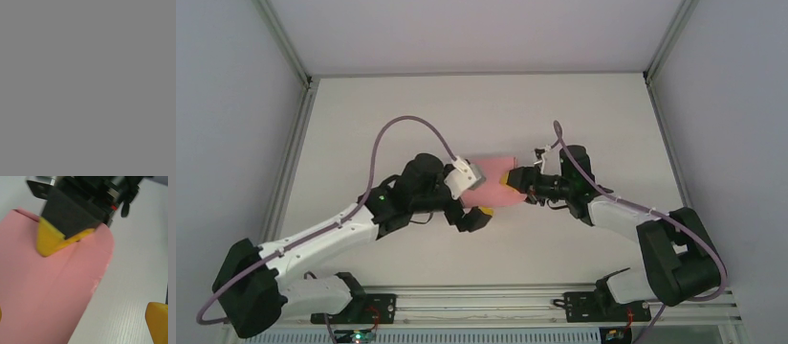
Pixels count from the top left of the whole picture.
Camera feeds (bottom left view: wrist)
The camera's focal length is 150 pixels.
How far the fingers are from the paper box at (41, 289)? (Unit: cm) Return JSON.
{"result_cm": 7.0}
